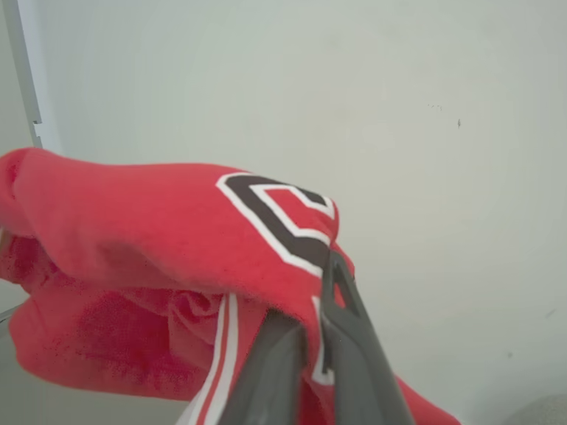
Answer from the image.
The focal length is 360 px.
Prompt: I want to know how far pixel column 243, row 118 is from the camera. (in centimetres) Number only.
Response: 65.9

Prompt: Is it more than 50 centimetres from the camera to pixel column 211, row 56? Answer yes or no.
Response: Yes

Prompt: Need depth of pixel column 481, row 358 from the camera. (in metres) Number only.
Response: 0.508

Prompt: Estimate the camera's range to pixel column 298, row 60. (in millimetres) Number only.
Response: 568

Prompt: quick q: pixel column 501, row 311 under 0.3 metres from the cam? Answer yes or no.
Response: No

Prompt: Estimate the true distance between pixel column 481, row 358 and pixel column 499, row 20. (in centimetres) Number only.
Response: 46.9

